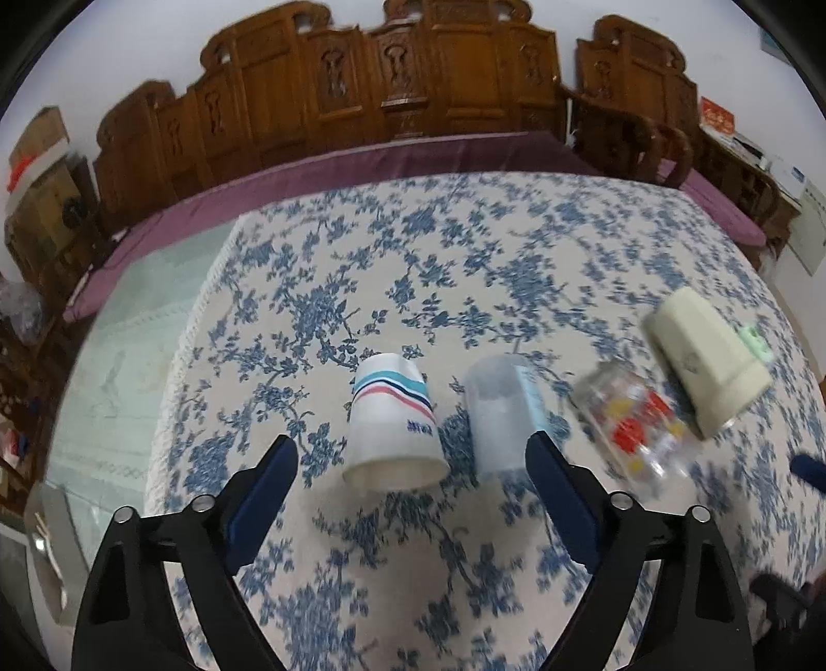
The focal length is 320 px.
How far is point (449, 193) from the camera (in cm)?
45.9
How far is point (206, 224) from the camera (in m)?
0.771
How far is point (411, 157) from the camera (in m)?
0.819
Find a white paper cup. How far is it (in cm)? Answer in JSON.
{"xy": [394, 446], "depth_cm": 18.1}
